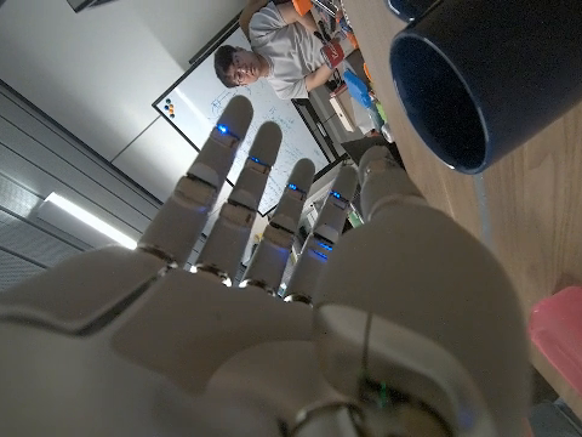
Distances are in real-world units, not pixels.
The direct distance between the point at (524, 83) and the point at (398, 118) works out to 44 cm.
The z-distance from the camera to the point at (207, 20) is 191 cm.
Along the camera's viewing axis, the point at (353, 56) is 85 cm out.
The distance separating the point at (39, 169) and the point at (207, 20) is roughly 138 cm.
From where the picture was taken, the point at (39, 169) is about 168 cm away.
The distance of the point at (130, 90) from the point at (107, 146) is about 44 cm.
